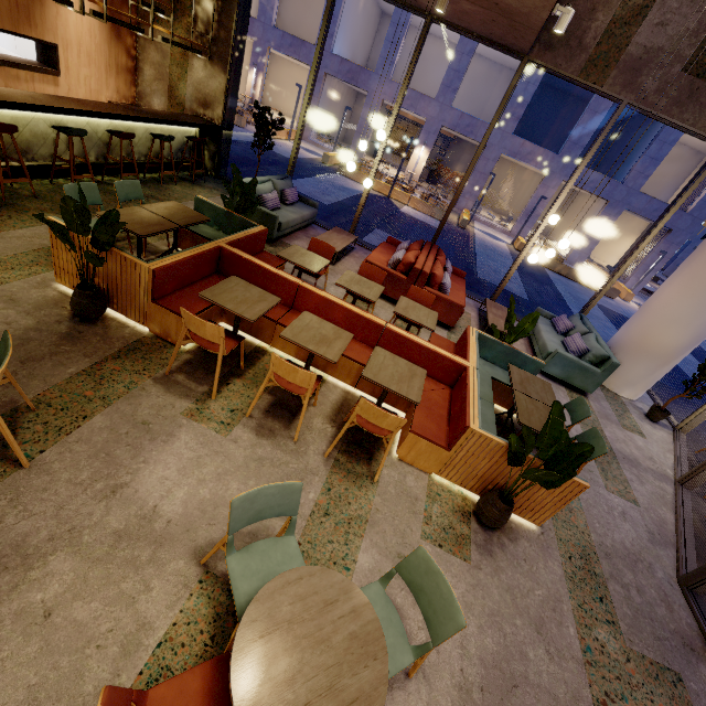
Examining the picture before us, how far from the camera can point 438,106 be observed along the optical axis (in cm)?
2114

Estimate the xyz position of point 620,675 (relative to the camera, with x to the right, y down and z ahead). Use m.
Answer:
(2.18, 2.63, 2.87)

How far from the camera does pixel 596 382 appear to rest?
6648 millimetres

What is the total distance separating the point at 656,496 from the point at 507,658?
3.98m

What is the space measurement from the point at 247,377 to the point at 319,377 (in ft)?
2.92

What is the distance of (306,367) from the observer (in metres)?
4.02

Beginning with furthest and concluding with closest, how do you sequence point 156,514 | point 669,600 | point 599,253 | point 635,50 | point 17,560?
point 599,253 → point 635,50 → point 669,600 → point 156,514 → point 17,560

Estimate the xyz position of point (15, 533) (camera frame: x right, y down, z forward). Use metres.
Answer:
(-2.12, 1.13, 2.22)

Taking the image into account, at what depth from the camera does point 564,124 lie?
26.0m

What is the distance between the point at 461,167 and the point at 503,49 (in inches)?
990

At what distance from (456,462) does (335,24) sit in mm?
26606

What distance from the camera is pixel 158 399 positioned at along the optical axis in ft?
11.0

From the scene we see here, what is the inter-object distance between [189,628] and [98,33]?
1103cm

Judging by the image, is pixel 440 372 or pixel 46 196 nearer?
pixel 440 372

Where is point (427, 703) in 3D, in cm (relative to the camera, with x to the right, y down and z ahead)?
(48, 227, 229)

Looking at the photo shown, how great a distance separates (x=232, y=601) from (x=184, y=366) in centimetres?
232

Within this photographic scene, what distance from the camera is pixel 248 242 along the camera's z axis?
516 centimetres

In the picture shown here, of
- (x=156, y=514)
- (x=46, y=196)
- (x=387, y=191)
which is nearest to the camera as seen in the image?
(x=156, y=514)

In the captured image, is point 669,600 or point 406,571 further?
point 669,600

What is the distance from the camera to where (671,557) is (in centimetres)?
418

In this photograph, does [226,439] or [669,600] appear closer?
[226,439]

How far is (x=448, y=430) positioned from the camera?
151 inches

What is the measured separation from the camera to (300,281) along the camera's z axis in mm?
4547
